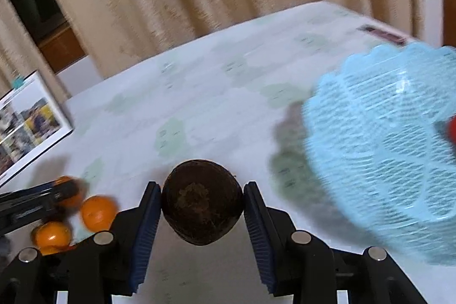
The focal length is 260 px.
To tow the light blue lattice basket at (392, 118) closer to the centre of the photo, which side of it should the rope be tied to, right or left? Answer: left
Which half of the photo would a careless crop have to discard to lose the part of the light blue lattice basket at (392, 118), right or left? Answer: right
